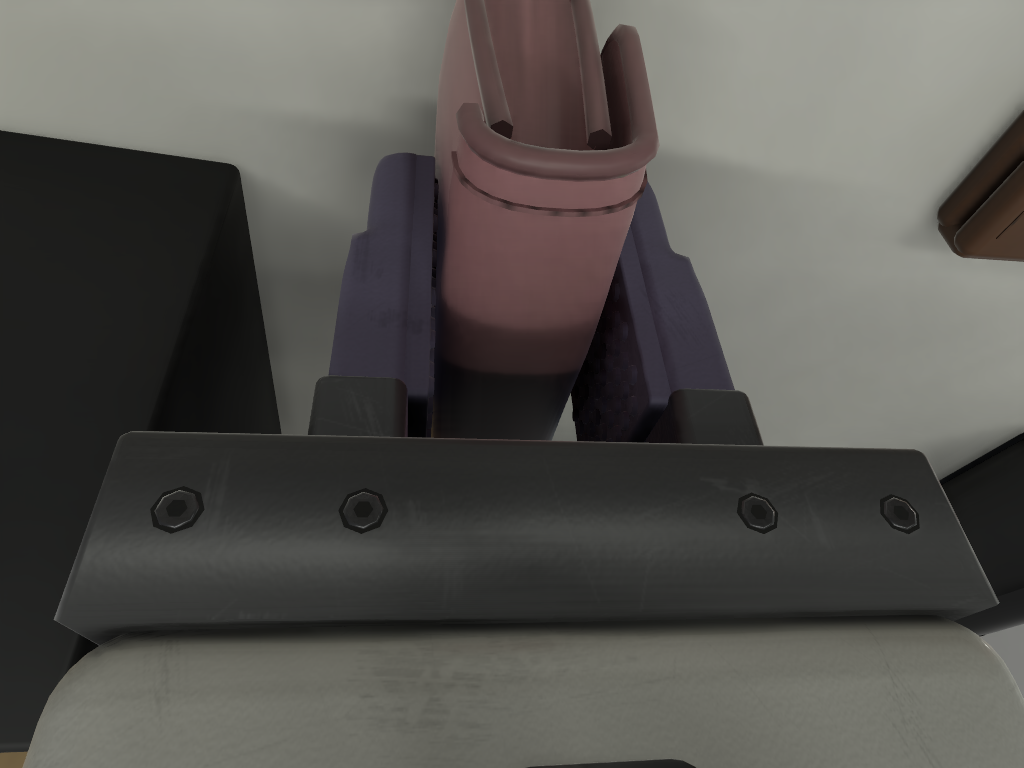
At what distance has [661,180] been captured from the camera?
151 mm

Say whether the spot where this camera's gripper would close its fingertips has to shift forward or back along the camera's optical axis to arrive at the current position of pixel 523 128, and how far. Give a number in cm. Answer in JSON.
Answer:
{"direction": "back", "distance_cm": 4.3}

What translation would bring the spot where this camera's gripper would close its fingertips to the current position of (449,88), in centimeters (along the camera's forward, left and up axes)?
(-3.1, 0.9, 1.7)

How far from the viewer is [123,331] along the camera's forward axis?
11.0 centimetres

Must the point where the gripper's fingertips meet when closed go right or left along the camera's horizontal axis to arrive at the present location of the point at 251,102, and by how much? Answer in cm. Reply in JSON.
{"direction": "left", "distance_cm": 5.3}

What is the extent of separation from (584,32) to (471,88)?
0.061 ft

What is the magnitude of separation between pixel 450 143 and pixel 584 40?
0.024m

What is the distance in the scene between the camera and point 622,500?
6.8 cm

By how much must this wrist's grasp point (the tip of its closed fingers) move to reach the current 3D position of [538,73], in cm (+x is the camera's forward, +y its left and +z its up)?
(-3.7, -0.5, 1.6)

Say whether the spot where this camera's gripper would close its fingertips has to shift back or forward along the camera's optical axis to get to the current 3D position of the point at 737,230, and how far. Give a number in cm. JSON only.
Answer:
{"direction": "forward", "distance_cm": 3.8}

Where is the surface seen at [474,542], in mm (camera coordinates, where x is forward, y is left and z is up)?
(63, 4, -16)

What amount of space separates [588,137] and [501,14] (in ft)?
0.122

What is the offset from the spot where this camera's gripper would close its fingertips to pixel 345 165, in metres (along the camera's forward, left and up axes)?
(0.015, 0.037, 0.021)

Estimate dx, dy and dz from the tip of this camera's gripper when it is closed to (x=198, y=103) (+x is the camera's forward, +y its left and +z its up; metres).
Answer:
(0.001, 0.064, 0.029)

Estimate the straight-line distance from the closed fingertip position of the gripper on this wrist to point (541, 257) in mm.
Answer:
53

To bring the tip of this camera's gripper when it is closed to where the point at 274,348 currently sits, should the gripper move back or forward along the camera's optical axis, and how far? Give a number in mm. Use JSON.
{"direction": "forward", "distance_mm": 68}

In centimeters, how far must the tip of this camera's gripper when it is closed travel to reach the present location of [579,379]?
3.3

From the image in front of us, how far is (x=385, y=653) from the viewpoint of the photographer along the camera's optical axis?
5.6 cm

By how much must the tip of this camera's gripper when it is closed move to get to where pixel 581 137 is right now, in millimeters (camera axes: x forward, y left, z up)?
(-48, -10, 2)

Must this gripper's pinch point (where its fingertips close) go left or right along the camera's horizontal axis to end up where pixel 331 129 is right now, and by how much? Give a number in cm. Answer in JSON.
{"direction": "left", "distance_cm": 3.8}
